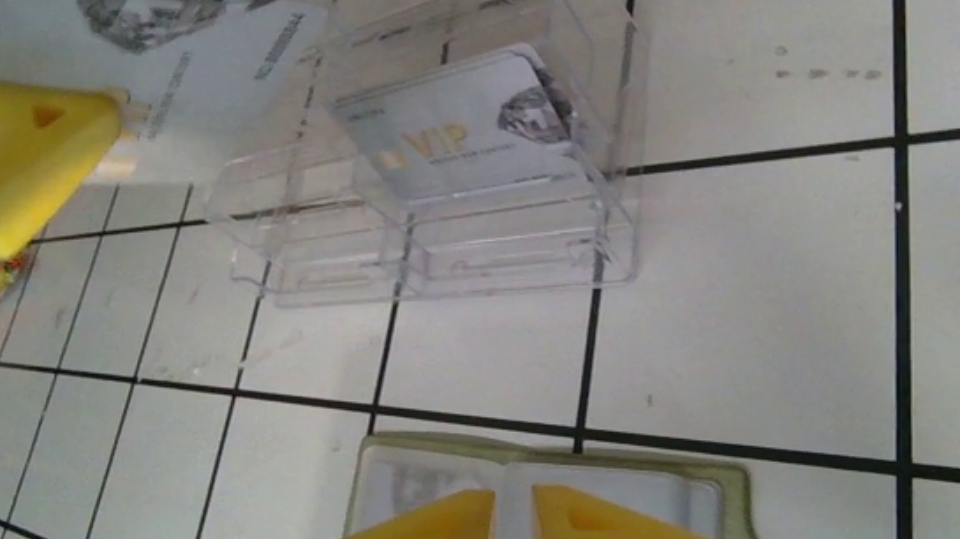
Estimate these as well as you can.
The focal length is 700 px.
**From the camera's view, which side of the VIP card at (x=462, y=129) should I push, right or left, to slide it toward the held card at (x=162, y=59)?**
Right.

**Pulled directly away from the camera, would the held card at (x=162, y=59) lead the way ahead of the VIP card at (x=462, y=129)?**
No.

**If the two objects were actually the same size, which would look smaller in the image, the held card at (x=162, y=59) or the VIP card at (x=462, y=129)?**
The VIP card.

**To decrease the gap between the VIP card at (x=462, y=129) and the held card at (x=162, y=59) by moving only the VIP card at (x=462, y=129), do I sweep it left or right in the image?**
Left.

